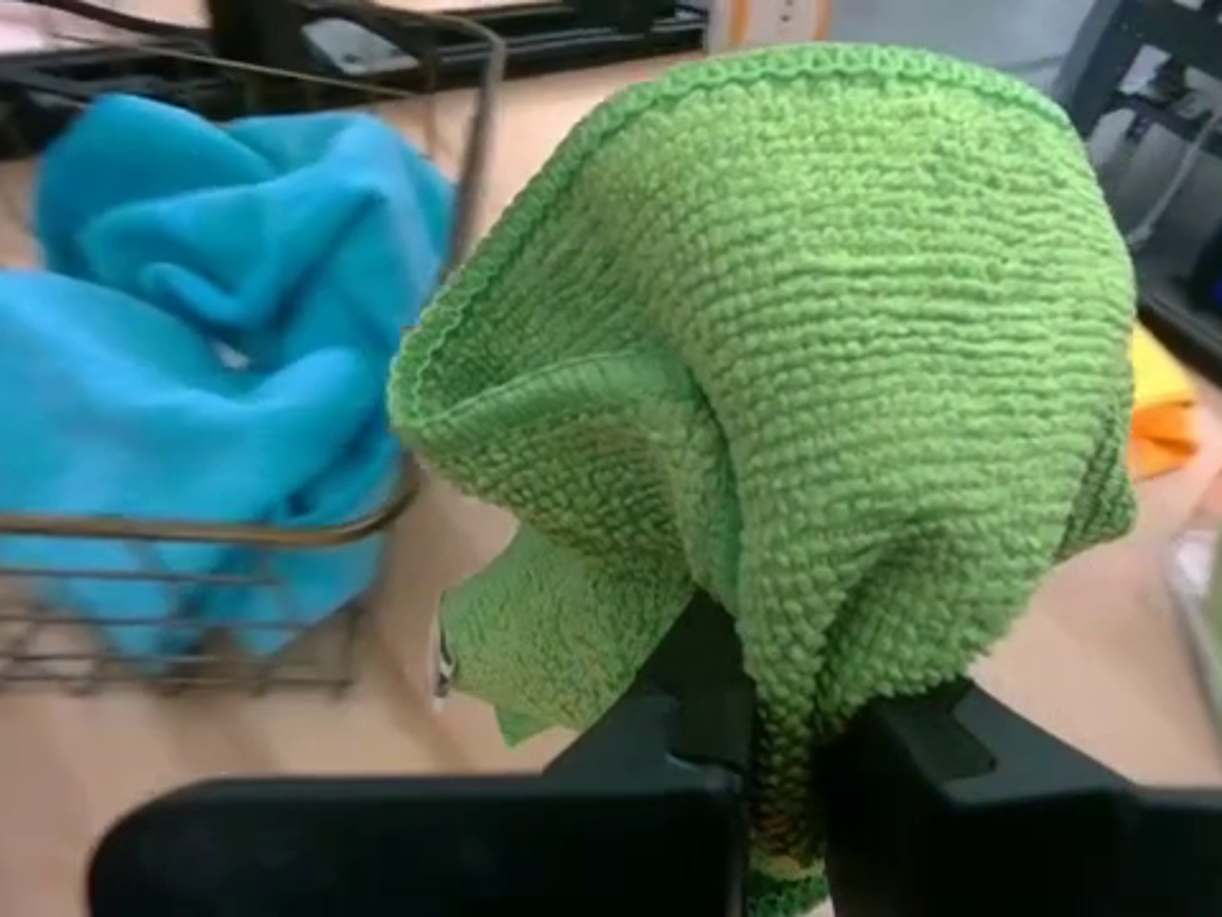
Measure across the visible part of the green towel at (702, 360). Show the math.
True size ≈ 7.1 cm
Edges: (512, 204), (1015, 618)
Size in the image = √((1015 - 512)² + (618 - 204)²) = 651 px
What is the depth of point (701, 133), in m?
0.085
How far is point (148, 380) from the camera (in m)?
0.268
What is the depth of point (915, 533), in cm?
7.6
